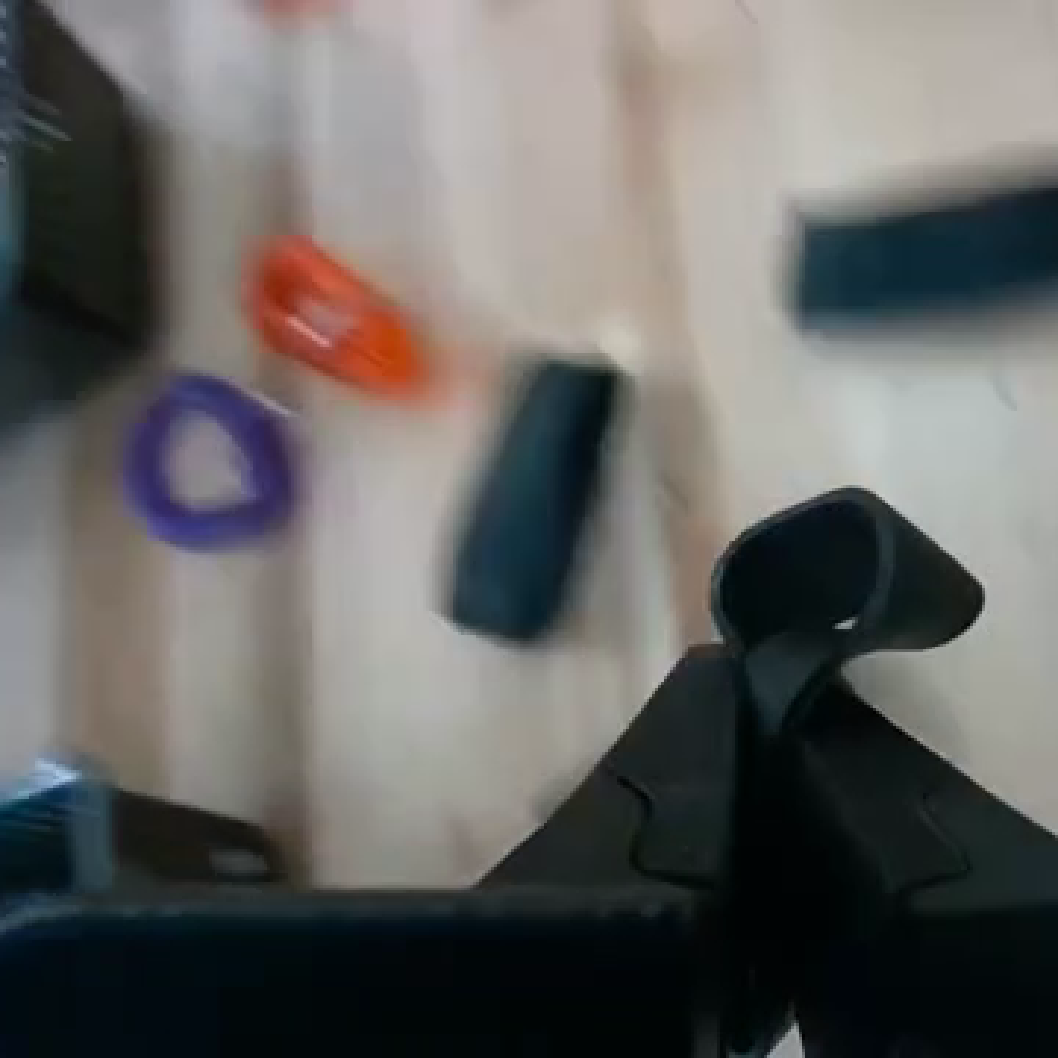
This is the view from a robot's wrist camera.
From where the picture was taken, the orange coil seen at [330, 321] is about 215 mm away.
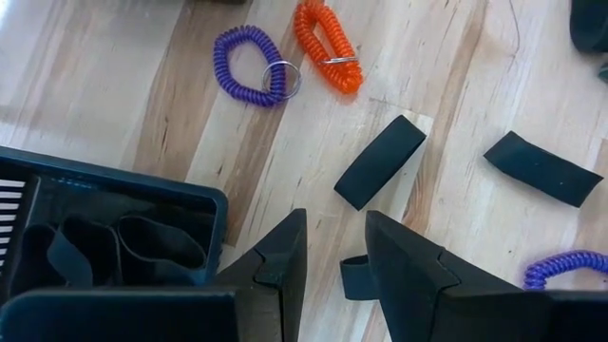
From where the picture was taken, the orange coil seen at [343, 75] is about 178 mm away.
